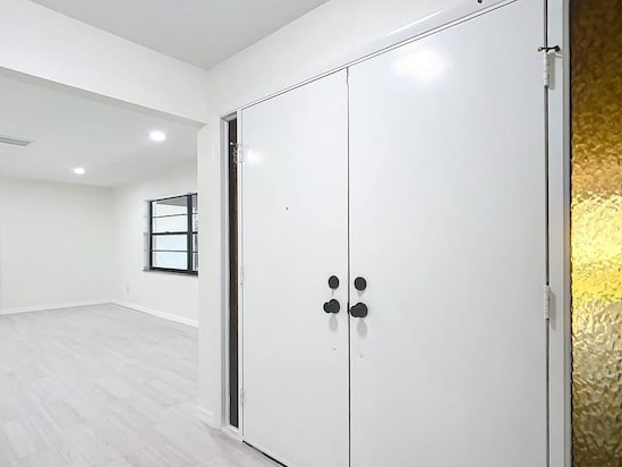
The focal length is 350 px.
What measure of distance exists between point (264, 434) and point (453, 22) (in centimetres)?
224

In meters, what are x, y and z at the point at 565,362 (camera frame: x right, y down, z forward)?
(0.80, 0.41, 1.16)

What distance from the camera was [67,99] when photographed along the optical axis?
2.74m

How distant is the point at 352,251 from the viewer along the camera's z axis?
5.45 ft

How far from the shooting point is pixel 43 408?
8.47 ft

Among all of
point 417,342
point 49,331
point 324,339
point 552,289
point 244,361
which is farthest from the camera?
point 49,331

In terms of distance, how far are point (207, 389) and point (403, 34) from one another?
242 cm

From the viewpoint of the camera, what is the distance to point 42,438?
218cm

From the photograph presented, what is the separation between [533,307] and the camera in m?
1.20

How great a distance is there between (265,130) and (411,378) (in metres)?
1.48

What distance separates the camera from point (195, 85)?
240 cm

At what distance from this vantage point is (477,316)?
1.32 m

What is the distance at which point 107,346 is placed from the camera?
13.8 ft

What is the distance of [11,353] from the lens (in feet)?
12.8

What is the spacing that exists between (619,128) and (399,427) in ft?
4.39

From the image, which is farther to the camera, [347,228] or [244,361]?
[244,361]

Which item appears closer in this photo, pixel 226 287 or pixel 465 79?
pixel 465 79

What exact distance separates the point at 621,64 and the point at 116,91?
2.26 meters

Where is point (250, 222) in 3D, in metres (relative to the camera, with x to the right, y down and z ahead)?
(-0.37, -0.07, 2.13)

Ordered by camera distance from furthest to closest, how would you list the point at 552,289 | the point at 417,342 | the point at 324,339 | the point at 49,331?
1. the point at 49,331
2. the point at 324,339
3. the point at 417,342
4. the point at 552,289

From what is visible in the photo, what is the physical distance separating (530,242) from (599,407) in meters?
0.57

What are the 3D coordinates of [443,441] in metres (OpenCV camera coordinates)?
(0.51, 0.80, 1.39)

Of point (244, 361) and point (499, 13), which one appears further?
point (244, 361)
